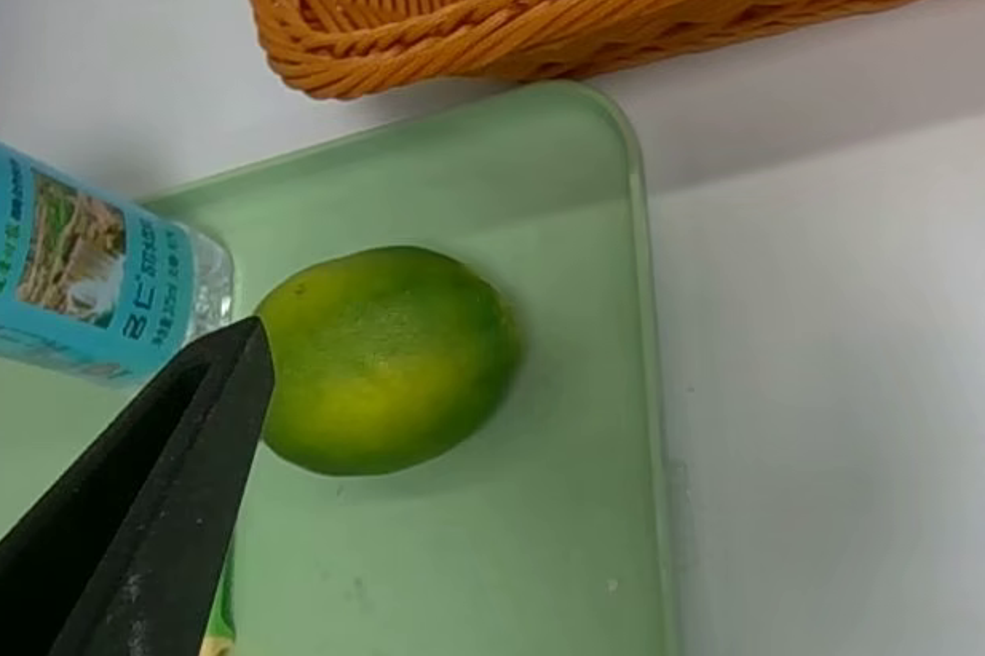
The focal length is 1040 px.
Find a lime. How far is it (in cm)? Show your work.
Position in the image: (393, 329)
Opposite edges: (383, 248), (397, 468)
Size in pixels = sqrt((397 - 383)^2 + (468 - 248)^2) = 220 px
Actual size: about 6.3 cm
Depth = focal length * actual size / size in pixels = 1040 * 6.3 / 220 = 29.8 cm
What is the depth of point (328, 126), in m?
0.392
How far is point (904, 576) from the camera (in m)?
0.275
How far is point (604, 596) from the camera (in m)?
0.304
